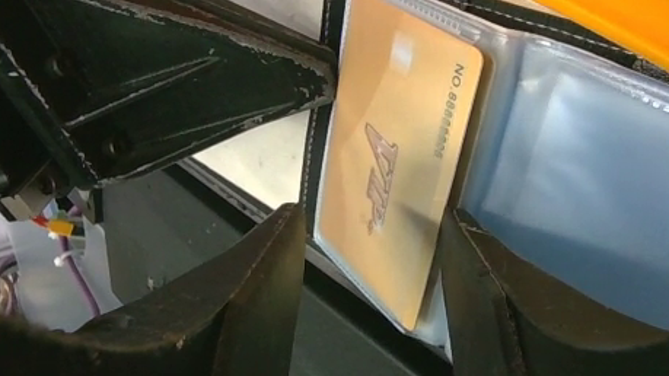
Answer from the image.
**Compute the distance along the gripper's forward axis from the finger tips to the gold card @ column 410, row 76. Roughly is fine. Spell it out.**
Three centimetres

**Does the hand's line of travel pass the gold card @ column 410, row 76 at a distance of 4 centimetres or less? (Y/N)**
Y

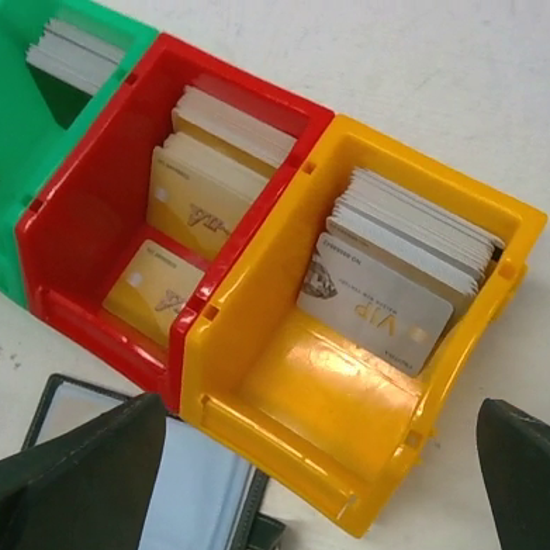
**Compute the distance along the gripper's forward axis from the finger tips to the gold VIP card @ column 156, row 284. Roughly is fine. Spell it out.**
Eighteen centimetres

